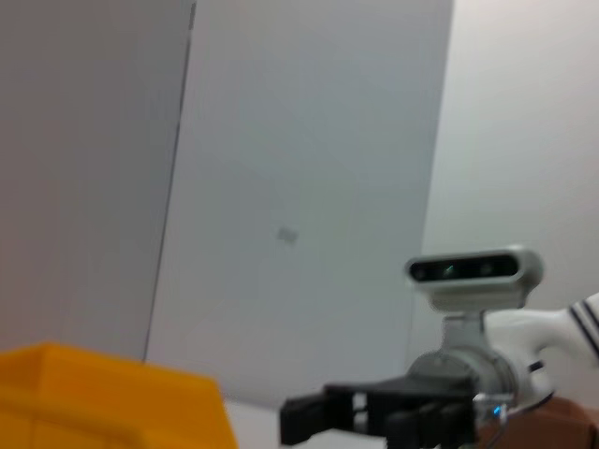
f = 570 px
So how much further back is point column 588, row 400 than point column 241, row 175, then in cm?
169 cm
So how much further back is point column 157, row 265 than point column 78, row 294, then in cm?
20 cm
So how much further back is point column 536, row 106 than point column 176, row 317, then in cm?
133 cm
How far does the camera sit from point column 215, row 53 in cm?
90 cm
